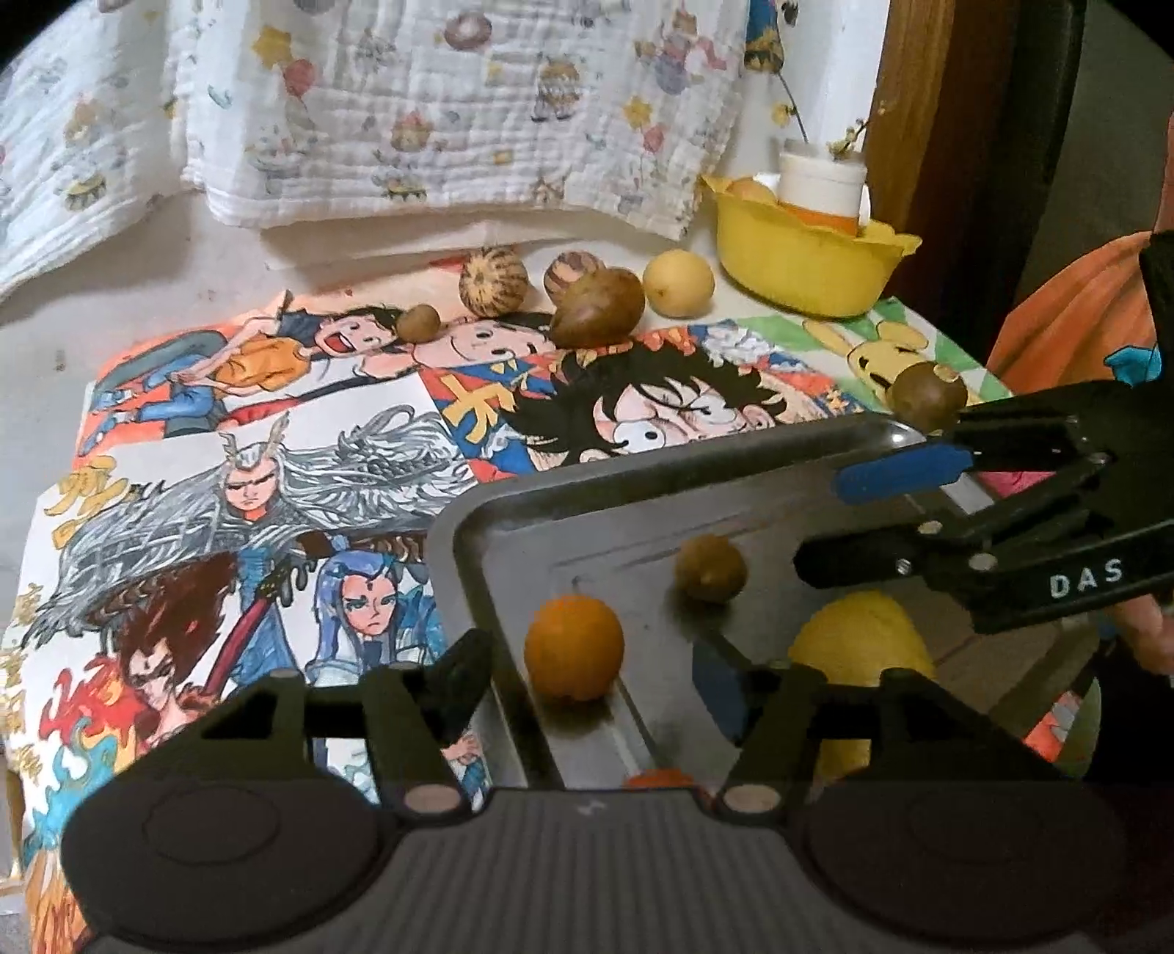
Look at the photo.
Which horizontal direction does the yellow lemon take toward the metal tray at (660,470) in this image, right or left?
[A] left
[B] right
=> A
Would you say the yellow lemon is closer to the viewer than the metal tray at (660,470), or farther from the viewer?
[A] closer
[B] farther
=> A
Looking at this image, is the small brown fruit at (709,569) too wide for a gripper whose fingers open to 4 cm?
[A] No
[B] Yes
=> A
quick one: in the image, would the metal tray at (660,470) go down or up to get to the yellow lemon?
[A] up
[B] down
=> B
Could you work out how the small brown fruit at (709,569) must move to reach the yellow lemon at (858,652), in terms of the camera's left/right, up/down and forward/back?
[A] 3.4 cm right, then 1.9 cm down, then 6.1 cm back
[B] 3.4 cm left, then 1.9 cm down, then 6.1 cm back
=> A
